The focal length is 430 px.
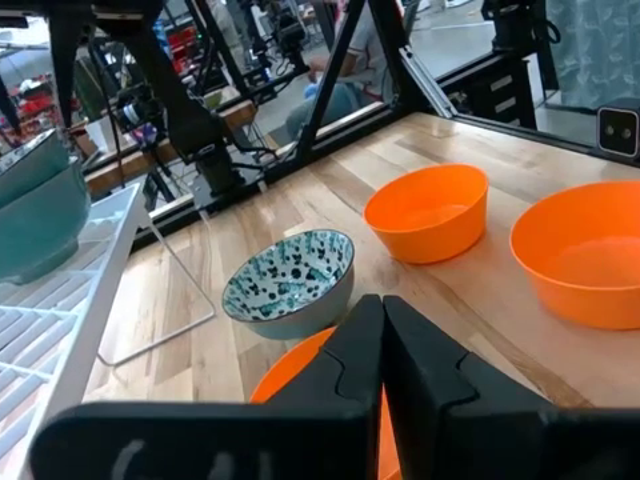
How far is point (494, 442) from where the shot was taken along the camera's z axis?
0.045 m

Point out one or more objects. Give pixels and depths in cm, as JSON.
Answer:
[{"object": "table", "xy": [452, 320], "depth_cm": 32.2}]

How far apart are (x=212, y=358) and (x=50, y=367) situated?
22.4 centimetres

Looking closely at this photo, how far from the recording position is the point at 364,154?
2.292ft

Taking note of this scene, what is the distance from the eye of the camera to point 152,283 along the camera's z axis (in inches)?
23.89

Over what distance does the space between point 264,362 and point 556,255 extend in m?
0.255

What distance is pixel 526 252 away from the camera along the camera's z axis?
1.013 feet

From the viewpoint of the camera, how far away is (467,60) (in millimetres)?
796

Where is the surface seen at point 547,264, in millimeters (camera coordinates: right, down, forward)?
(176, 19, 321)

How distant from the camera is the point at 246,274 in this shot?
1.339ft

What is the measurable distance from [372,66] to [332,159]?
0.671ft

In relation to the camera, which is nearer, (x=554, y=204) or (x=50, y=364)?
(x=50, y=364)

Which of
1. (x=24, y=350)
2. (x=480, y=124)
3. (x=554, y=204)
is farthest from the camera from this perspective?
(x=480, y=124)

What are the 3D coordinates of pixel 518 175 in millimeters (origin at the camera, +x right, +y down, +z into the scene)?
(217, -71, 458)

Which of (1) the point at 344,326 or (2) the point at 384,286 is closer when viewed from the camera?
(1) the point at 344,326

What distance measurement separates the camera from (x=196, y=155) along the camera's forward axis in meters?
0.708

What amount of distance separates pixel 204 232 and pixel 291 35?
157.6cm

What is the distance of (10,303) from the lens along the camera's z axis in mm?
301
